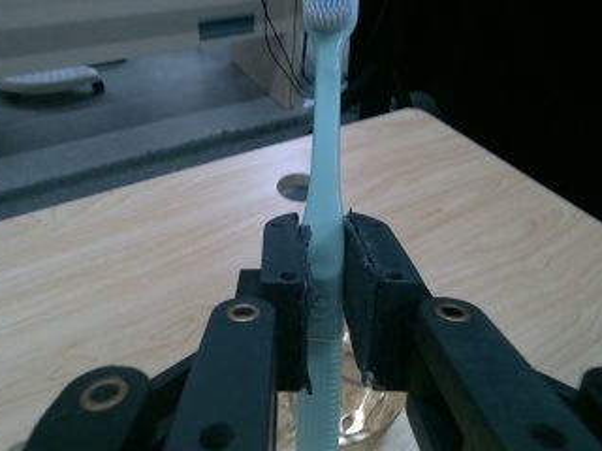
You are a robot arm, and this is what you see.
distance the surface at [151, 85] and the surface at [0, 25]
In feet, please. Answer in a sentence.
They're about 2.7 feet apart.

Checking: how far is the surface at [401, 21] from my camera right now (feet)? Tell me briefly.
Approximately 4.5 feet.

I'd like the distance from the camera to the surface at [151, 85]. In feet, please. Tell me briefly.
About 6.4 feet.

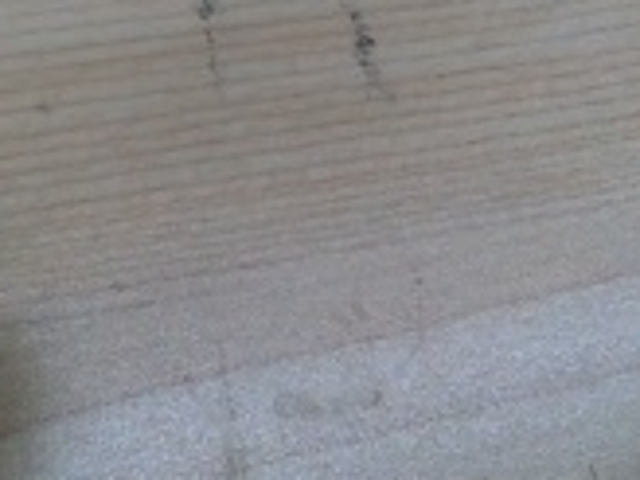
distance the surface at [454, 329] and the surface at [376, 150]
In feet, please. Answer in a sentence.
They're about 0.1 feet apart.

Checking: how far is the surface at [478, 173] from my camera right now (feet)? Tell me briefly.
Approximately 0.4 feet.

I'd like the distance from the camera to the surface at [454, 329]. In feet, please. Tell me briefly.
About 0.3 feet.

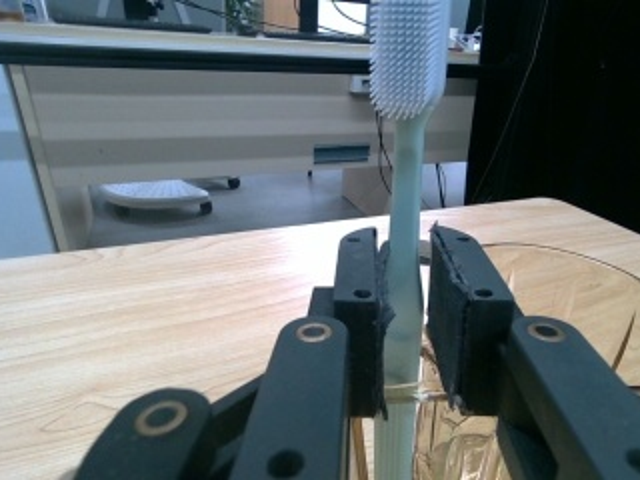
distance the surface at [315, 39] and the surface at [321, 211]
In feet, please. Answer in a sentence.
They're about 2.7 feet apart.

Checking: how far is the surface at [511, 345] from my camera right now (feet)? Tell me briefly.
Approximately 0.2 feet.

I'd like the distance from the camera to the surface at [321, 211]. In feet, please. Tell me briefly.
About 7.0 feet.

